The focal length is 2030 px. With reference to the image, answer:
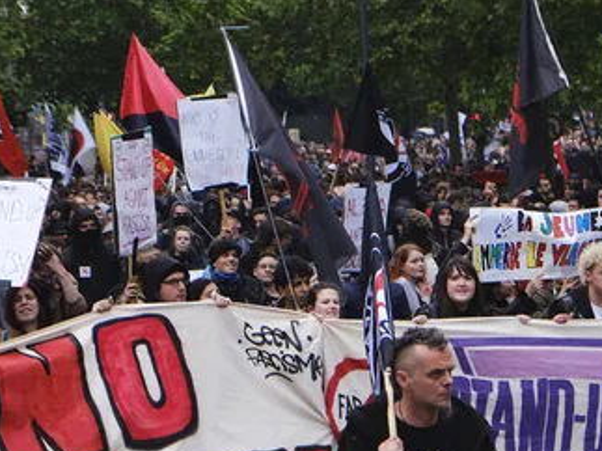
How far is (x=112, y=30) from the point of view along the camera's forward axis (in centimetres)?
5519

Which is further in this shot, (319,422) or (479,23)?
(479,23)

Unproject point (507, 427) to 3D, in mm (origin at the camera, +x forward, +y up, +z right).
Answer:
(9207, -918, 940)

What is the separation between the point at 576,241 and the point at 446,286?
1.95 metres

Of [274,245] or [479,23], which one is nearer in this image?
[274,245]

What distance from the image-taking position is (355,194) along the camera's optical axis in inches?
654

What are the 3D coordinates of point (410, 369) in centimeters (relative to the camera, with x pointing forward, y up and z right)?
(558, -40, 30)

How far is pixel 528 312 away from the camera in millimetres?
11008

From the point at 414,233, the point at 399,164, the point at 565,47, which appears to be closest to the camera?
the point at 414,233

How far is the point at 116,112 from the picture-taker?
58488 millimetres

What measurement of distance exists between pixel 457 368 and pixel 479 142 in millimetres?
34483

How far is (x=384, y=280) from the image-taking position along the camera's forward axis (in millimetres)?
6531

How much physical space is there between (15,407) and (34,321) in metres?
1.50

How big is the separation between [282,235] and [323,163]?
34.2 m

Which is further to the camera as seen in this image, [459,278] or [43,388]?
[459,278]

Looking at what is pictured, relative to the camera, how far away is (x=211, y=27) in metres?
46.2

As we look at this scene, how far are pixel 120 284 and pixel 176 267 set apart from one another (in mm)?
2626

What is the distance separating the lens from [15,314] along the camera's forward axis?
9.57 metres

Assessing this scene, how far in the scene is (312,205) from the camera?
1107 cm

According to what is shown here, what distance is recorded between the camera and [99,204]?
2409 cm

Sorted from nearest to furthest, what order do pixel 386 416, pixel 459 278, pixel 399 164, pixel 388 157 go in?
pixel 386 416 → pixel 459 278 → pixel 388 157 → pixel 399 164

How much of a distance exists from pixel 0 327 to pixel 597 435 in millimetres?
2936

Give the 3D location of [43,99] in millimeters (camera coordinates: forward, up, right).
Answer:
(55638, 3446, -7046)
